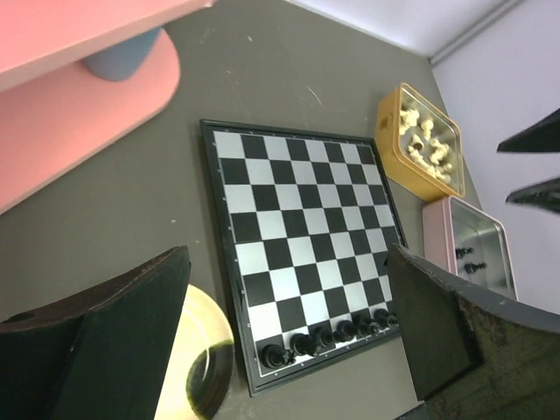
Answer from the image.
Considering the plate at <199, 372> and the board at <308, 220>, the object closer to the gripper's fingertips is the plate.
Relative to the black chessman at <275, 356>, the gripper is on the right.
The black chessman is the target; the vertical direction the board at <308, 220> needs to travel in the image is down.
